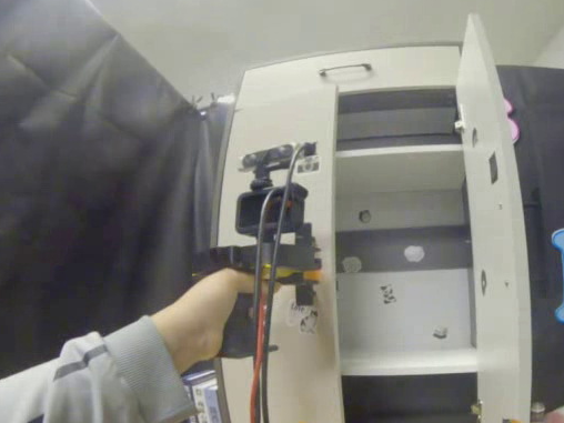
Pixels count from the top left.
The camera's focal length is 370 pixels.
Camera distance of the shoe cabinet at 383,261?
Approx. 88.3 centimeters
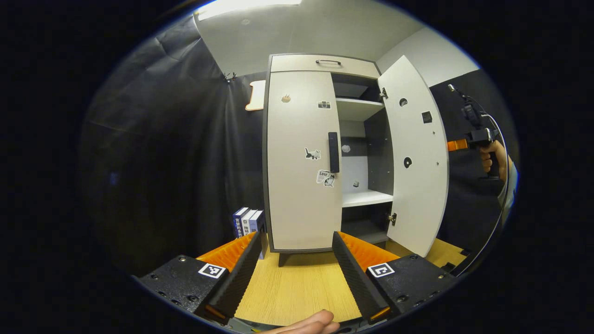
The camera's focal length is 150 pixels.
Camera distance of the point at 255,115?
Approx. 95.6 centimeters
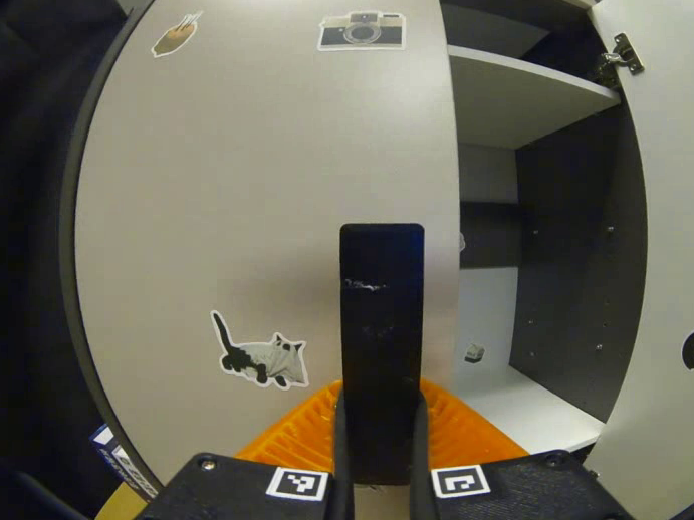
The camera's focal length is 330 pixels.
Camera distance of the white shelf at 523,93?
Approx. 26.2 centimeters
